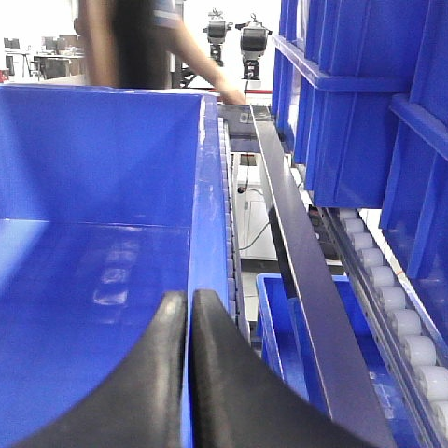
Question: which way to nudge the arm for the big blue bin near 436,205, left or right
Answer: It's right for the big blue bin near 436,205.

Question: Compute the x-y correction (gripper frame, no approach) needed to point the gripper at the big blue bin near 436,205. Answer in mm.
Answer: Move the gripper 239 mm right and 87 mm down.

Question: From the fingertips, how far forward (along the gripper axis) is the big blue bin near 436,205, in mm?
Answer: Estimated 313 mm.

